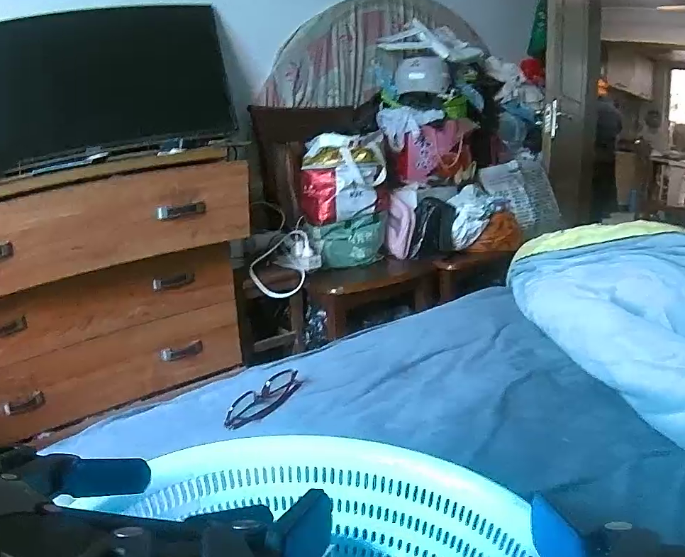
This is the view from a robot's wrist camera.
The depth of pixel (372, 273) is 168.6 cm.
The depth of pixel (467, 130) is 194.8 cm.
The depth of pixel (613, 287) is 82.9 cm.
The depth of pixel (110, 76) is 138.7 cm.
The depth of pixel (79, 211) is 107.9 cm.
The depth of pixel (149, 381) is 133.2 cm.
